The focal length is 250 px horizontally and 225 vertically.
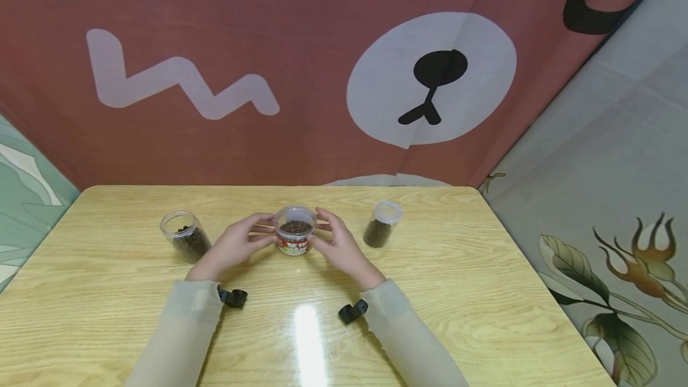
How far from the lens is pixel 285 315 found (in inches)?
17.25

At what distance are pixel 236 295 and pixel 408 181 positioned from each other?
20.20 inches

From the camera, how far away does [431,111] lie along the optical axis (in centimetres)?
53.7

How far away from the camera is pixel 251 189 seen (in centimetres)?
63.5

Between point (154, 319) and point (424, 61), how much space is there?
651 millimetres

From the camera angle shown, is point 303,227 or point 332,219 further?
point 303,227

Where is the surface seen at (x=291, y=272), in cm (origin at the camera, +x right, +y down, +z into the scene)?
(-9.8, 17.0, 49.5)

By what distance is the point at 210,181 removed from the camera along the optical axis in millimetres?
610

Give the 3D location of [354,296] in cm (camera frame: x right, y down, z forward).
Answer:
(2.4, 21.4, 47.7)

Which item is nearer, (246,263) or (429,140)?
(246,263)

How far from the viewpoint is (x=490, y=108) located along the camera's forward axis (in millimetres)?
545

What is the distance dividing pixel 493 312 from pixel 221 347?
0.491 metres

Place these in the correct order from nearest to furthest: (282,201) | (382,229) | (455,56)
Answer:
(455,56), (382,229), (282,201)

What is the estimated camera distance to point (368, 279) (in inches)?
16.15

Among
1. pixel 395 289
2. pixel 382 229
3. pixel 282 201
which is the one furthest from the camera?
pixel 282 201

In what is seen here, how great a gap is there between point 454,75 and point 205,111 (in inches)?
18.47

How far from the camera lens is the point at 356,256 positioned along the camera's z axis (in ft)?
1.402

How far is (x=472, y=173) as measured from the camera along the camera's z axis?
2.359ft

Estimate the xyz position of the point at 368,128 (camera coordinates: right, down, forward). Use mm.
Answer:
(56, -153, 541)

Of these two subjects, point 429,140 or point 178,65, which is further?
point 429,140

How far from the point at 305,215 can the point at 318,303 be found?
0.642ft

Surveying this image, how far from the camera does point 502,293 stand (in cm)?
52.2

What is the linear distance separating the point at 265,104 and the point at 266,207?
0.840 ft
